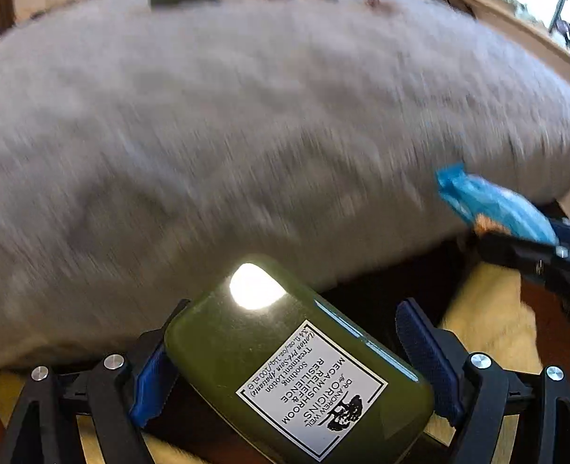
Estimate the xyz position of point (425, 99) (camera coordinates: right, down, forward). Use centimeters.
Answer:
(8.9, -8.4, 15.5)

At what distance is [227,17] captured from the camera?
17.2cm

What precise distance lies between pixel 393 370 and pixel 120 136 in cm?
13.5

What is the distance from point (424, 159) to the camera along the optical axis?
165mm

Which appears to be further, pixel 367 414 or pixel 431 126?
pixel 431 126

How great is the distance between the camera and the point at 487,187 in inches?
5.14

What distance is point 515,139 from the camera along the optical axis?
0.19 m

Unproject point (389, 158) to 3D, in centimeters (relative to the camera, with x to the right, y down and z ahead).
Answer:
(6.0, -4.2, 15.6)

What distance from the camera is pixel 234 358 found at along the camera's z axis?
0.238ft

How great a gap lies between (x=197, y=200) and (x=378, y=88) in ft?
0.38

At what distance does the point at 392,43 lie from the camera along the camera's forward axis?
16.3 centimetres

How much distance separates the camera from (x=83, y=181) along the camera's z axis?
10.2 cm

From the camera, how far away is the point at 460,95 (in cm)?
16.6

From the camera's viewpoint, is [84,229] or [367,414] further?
[84,229]

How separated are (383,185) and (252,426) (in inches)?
5.61

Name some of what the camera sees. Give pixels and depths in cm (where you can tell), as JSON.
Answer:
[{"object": "dark green lotion bottle", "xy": [298, 379], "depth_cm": 7.0}, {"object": "window sill", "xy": [557, 44]}]

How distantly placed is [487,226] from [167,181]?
6.27 inches

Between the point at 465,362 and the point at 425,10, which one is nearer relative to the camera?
the point at 465,362
